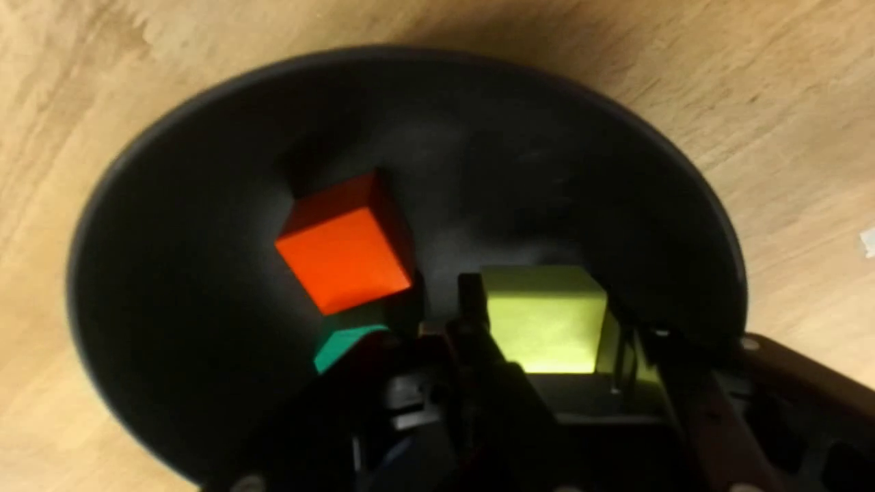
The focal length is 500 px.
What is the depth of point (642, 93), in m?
0.155
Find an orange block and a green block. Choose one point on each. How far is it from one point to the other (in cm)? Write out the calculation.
Orange block: at (344, 241), depth: about 15.7 cm
Green block: at (545, 299), depth: about 14.5 cm
Gap in the image plane: about 6.3 cm
Depth gap = 15.7 - 14.5 = 1.2 cm
Straight-line distance = sqrt(gap in the image plane^2 + depth gap^2) = sqrt(6.3^2 + 1.2^2) = 6.4 cm
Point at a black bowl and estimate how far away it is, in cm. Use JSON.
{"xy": [539, 180], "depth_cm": 17.1}
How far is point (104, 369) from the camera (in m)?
0.139
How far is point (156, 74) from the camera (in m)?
0.160
